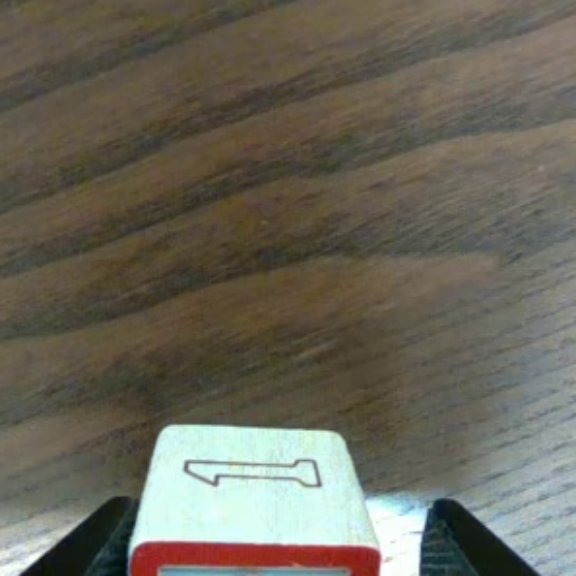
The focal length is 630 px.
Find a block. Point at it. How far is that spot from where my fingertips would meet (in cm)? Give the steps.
Where the fingertips would meet: at (272, 530), depth ≈ 9.5 cm
Block: at (255, 559), depth ≈ 7.4 cm
Ahead = object depth − fingertip depth = 7.4 − 9.5 = -2.1 cm
Right of the fingertips ≈ -0.2 cm
Down from the fingertips ≈ -0.4 cm
Distance = √(ahead² + right² + down²) = √((-2.1)² + (-0.2)² + (-0.4)²) = 2.1 cm
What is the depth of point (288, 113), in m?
0.090
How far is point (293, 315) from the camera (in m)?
0.098
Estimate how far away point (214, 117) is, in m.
0.090
